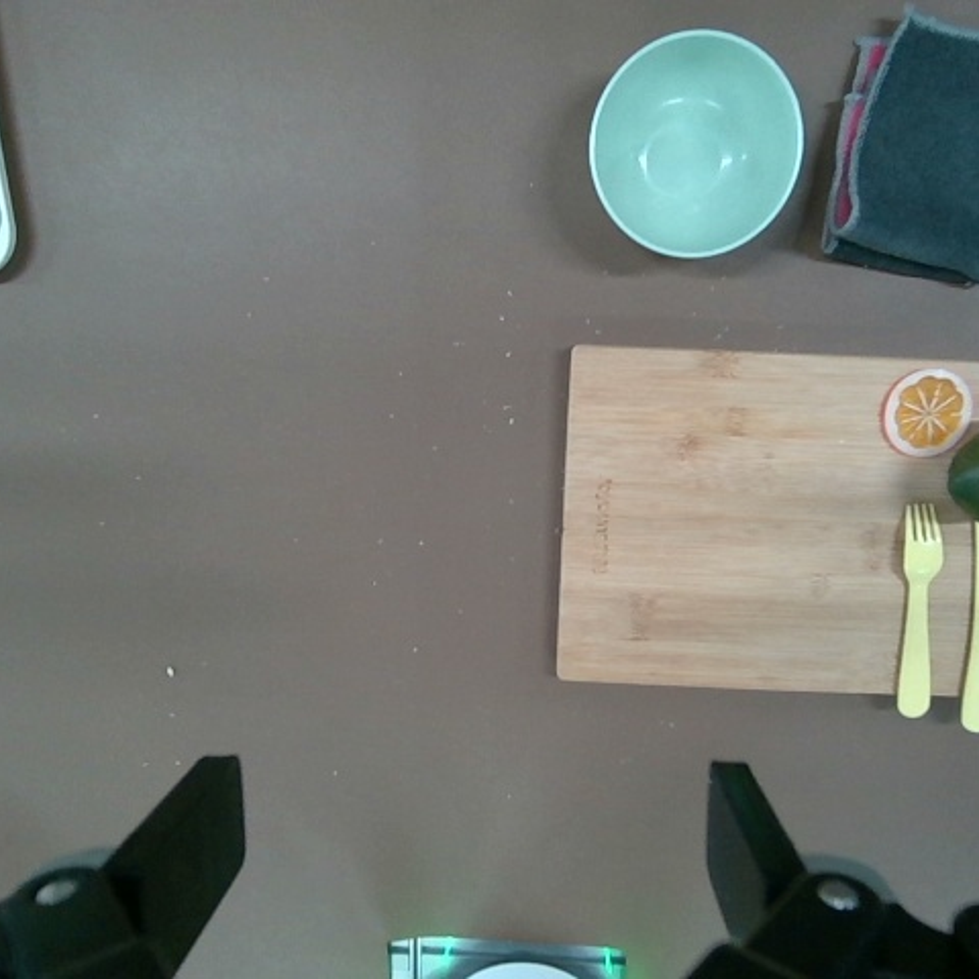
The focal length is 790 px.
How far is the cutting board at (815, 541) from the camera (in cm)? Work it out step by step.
Real size ≈ 23.7 cm
Edges: (809, 689), (824, 355)
Size in pixels = sqrt((824 - 809)^2 + (689 - 355)^2) = 334 px
Depth = focal length * real size / size in pixels = 790 * 23.7 / 334 = 56.1 cm
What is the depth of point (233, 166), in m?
0.502
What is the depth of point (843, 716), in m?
0.584
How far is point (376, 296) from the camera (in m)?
0.519
